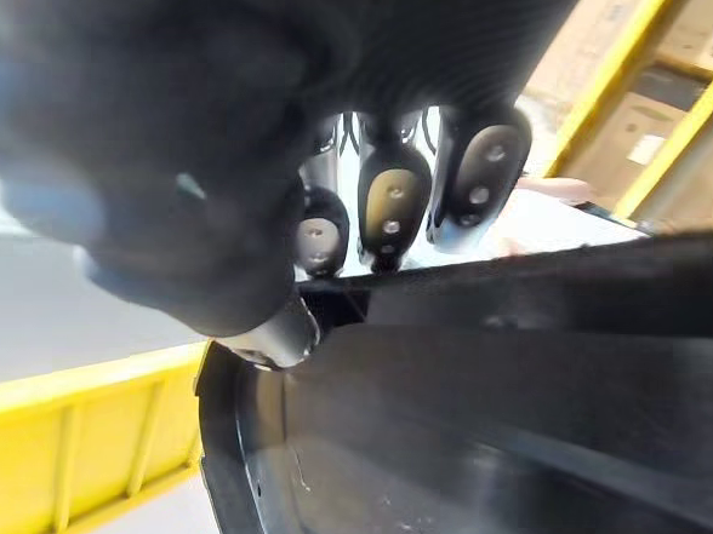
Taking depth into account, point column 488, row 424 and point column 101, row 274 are 3.8 inches apart.
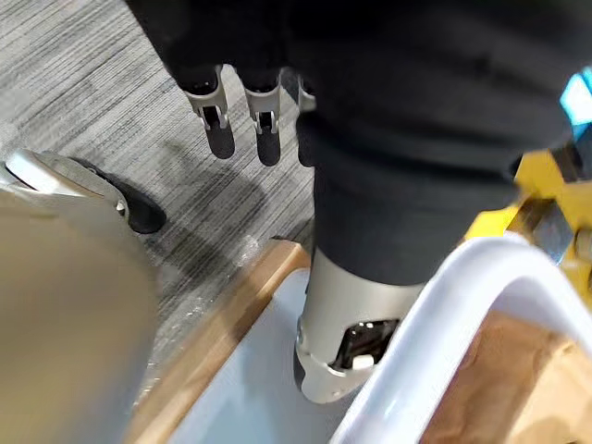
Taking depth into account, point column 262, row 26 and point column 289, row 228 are 21.2 inches apart.
